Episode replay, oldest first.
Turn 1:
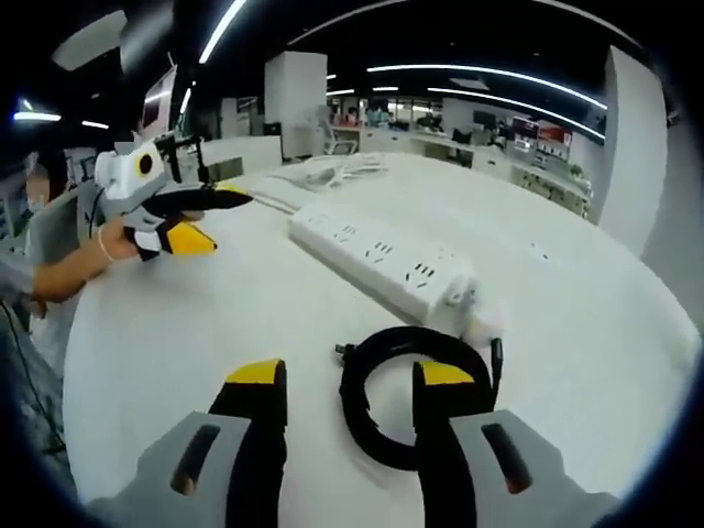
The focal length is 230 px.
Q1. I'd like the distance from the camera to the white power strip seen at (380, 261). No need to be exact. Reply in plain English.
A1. Around 20 centimetres.

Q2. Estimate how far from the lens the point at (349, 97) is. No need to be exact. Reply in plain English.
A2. About 433 centimetres.

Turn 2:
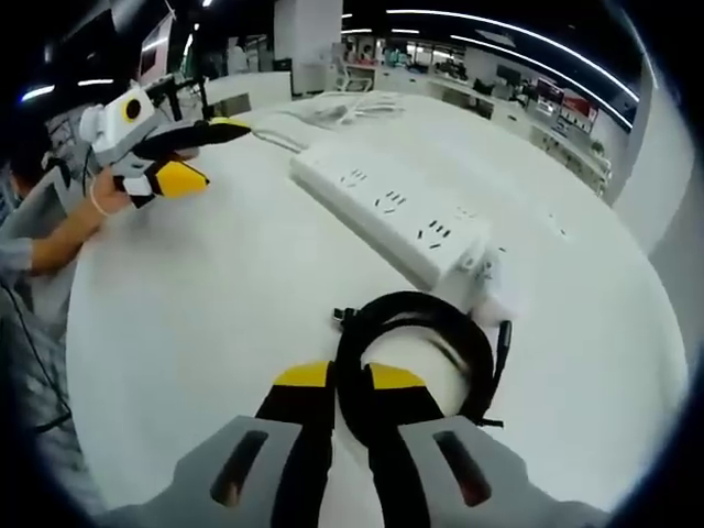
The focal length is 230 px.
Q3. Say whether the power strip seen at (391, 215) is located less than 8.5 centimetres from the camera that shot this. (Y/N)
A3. N

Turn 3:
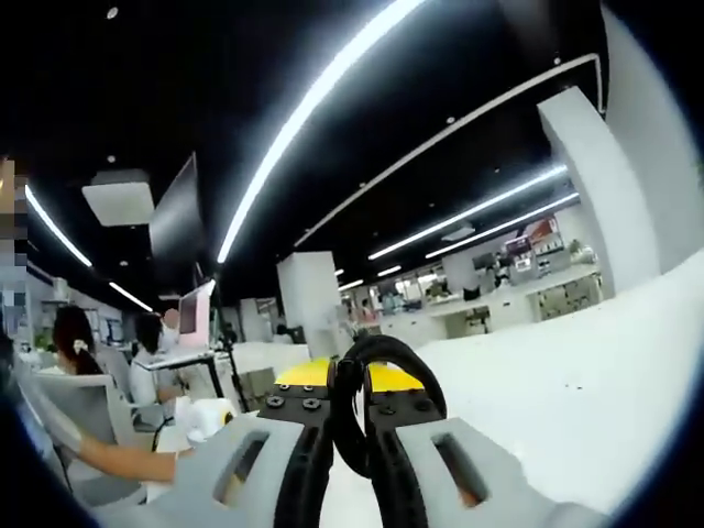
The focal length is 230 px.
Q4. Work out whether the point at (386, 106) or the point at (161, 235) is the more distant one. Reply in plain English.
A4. It's the point at (386, 106).

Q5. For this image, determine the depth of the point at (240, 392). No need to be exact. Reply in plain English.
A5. Depth: 145 centimetres.

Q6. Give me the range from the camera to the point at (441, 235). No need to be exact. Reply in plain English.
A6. Close to 486 centimetres.

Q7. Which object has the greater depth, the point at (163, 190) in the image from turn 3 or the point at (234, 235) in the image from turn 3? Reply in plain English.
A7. The point at (234, 235) in the image from turn 3 is further away.

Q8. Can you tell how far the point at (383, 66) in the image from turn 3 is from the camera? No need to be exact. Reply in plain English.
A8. Roughly 155 centimetres.

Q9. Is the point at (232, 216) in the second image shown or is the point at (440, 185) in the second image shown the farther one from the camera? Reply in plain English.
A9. The point at (440, 185) in the second image shown is the farther one.

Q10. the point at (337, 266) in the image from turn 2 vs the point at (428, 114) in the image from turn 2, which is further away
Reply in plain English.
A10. Farther: the point at (428, 114) in the image from turn 2

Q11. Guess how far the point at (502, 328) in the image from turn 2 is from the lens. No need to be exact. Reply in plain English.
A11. Maybe 12 centimetres.

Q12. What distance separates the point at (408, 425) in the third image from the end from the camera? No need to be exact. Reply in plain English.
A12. Roughly 11 centimetres from the viewpoint.

